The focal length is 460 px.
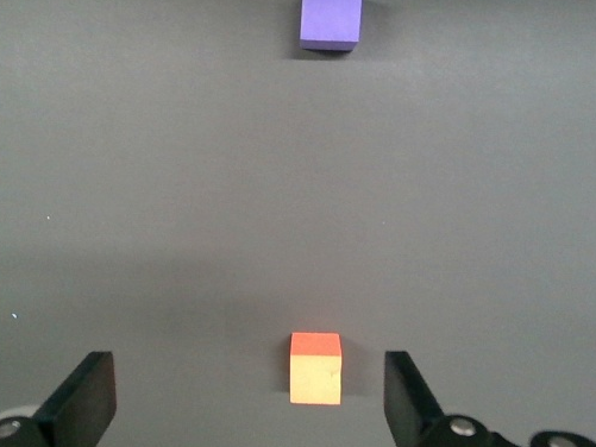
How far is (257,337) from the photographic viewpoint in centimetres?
60.9

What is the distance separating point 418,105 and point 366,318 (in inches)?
10.67

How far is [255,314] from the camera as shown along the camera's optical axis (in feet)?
1.977

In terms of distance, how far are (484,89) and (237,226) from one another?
33.6 cm

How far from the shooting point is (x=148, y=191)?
1.877 feet

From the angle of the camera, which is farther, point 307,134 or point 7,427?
point 307,134

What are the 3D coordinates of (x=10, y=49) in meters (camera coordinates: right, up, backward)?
(-0.358, 0.217, -0.539)

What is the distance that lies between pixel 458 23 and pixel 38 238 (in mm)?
586

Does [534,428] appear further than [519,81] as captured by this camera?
Yes

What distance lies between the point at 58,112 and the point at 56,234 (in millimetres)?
159

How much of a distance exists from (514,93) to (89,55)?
19.98 inches

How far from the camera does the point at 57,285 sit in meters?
0.602

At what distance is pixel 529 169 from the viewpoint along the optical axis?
55.7cm

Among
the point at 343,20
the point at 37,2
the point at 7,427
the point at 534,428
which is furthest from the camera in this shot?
the point at 534,428

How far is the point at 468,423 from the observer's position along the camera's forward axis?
0.355ft

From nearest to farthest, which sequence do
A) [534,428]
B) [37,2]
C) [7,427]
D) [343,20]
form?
[7,427], [343,20], [37,2], [534,428]

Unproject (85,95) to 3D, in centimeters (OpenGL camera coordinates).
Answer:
(-26.4, 15.9, -54.9)

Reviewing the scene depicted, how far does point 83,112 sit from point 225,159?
188mm

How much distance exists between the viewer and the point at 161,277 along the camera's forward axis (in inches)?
23.44

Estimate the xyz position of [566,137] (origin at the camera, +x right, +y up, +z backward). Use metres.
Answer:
(0.313, 0.101, -0.548)

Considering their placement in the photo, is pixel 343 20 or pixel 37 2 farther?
pixel 37 2

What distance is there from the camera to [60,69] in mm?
543

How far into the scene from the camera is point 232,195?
571mm
